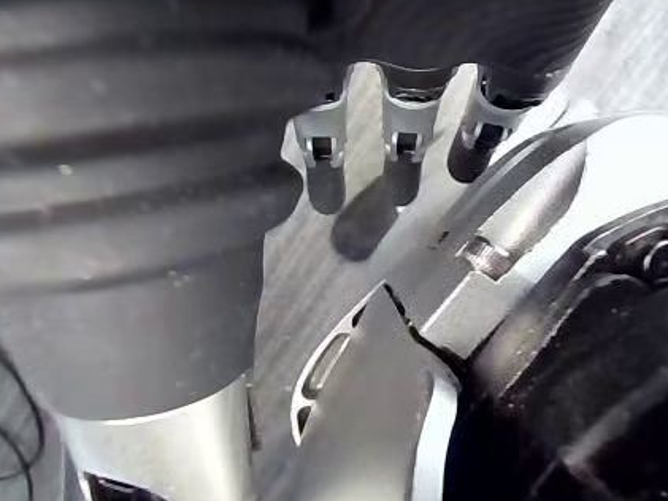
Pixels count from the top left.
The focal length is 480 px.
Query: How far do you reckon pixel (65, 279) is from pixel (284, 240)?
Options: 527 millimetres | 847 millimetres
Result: 527 millimetres
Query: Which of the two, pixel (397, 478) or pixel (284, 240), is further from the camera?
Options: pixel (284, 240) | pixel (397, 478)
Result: pixel (284, 240)
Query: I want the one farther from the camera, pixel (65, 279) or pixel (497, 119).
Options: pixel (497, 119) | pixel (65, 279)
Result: pixel (497, 119)
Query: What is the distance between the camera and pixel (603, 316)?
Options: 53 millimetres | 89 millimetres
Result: 89 millimetres
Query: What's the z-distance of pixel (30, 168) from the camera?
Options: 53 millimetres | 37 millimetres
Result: 37 millimetres
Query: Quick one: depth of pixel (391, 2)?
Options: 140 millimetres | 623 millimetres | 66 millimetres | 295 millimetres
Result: 66 millimetres
